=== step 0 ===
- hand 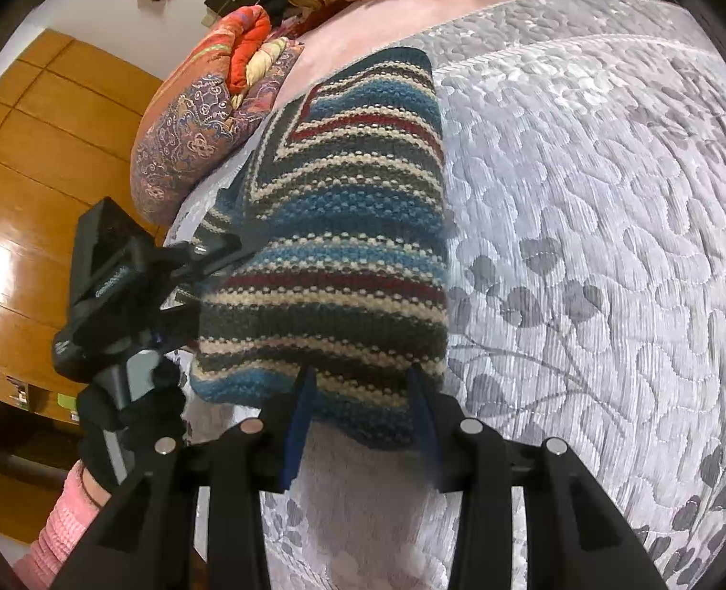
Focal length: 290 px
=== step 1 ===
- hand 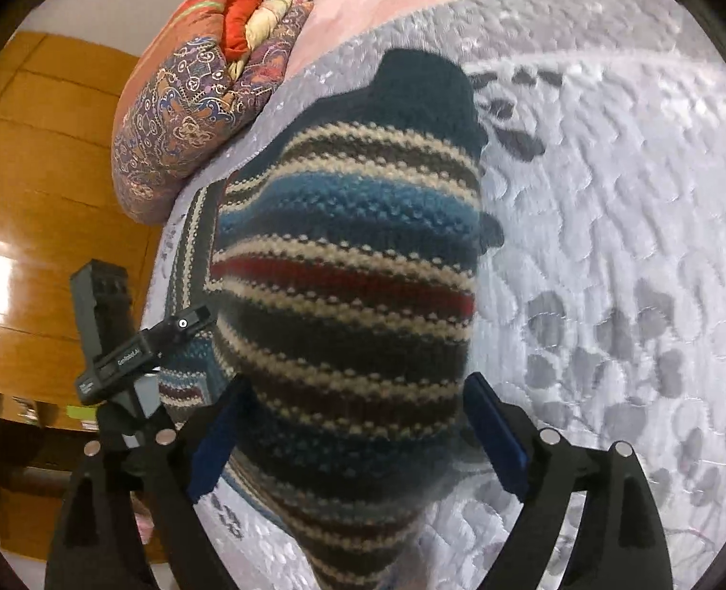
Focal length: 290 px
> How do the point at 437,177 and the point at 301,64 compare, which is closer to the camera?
The point at 437,177.
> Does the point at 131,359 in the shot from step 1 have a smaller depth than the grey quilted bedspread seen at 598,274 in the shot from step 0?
No.
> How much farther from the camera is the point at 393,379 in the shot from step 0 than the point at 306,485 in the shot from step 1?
4.0 centimetres.
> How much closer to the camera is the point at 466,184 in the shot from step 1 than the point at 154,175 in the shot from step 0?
45.6 centimetres.
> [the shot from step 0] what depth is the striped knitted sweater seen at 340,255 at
13.8 centimetres.
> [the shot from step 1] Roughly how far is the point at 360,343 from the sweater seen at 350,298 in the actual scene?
1.5 centimetres.
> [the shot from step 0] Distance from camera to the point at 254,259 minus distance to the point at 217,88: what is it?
-25.4 centimetres.
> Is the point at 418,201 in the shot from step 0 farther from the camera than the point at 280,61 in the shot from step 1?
No.
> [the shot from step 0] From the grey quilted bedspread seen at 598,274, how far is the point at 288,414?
15.4 centimetres.
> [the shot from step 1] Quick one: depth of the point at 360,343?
9.2 centimetres.
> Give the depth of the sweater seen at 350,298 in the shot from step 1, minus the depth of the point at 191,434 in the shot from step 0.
-21.6 centimetres.
